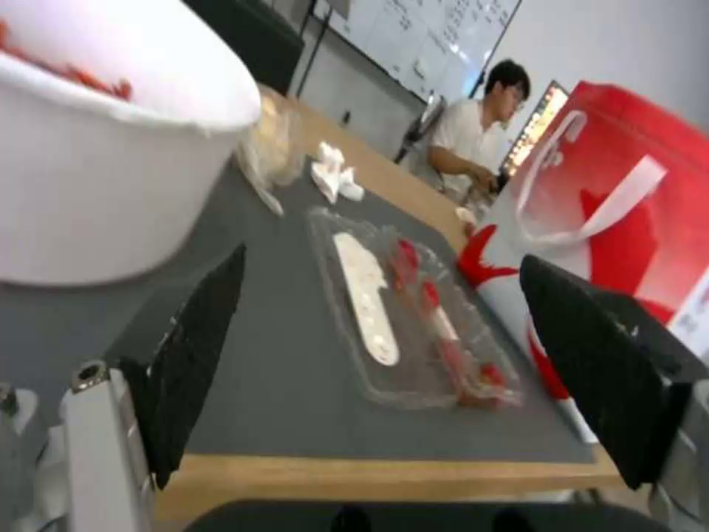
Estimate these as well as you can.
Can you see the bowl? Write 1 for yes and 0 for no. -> 1
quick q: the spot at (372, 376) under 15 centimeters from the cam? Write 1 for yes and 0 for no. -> 0
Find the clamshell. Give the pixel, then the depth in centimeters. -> (399, 312), 37.6 centimeters
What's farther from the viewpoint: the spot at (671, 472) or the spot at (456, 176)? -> the spot at (456, 176)
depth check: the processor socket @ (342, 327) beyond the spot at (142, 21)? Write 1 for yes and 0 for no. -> not visible
